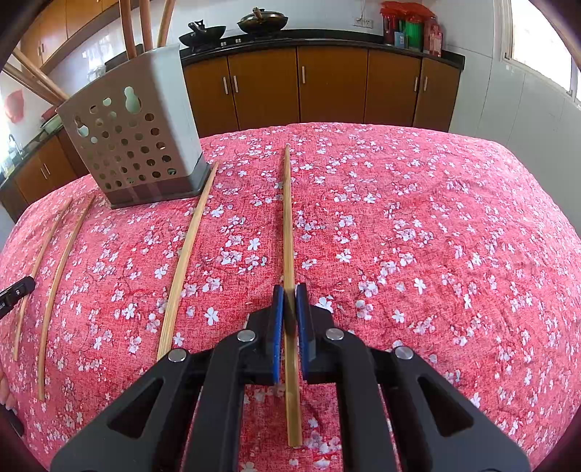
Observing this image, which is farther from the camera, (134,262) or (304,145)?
(304,145)

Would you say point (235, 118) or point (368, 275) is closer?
point (368, 275)

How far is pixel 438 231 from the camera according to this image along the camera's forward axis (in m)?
0.158

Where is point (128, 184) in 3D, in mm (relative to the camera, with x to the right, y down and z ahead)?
(-168, -54, 185)

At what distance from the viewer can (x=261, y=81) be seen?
104.9 centimetres

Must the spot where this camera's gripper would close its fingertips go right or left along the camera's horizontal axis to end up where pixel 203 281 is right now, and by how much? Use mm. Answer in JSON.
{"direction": "left", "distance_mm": 59}

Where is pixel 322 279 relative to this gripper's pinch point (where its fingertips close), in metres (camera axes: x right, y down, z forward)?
(0.019, -0.009, 0.008)

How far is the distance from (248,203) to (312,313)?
121mm

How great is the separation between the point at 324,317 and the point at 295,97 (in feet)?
4.454

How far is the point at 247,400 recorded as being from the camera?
91 mm

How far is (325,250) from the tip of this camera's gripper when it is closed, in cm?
4.2

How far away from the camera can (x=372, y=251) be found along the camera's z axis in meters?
0.149

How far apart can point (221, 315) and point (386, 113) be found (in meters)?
1.562

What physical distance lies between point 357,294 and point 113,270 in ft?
0.636

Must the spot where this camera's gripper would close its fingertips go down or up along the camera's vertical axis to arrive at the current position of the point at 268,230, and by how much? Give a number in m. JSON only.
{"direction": "up", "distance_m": 0.040}

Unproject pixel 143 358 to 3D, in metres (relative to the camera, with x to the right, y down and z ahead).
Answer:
(-0.092, 0.077, 0.103)

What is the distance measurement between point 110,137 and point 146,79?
0.232ft

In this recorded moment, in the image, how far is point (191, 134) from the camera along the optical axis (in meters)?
0.184

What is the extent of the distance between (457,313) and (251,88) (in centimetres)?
136.1

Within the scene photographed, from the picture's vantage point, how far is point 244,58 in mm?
925

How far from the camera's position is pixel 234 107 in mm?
1152

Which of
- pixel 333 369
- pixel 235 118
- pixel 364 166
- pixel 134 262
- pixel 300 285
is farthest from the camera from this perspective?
pixel 235 118

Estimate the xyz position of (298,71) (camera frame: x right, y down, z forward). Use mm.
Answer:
(48, -931, 1018)

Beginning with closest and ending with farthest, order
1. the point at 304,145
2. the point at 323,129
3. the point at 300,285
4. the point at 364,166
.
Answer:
1. the point at 300,285
2. the point at 364,166
3. the point at 304,145
4. the point at 323,129

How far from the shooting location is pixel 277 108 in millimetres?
1194

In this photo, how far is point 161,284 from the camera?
139mm

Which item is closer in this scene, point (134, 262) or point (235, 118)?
point (134, 262)
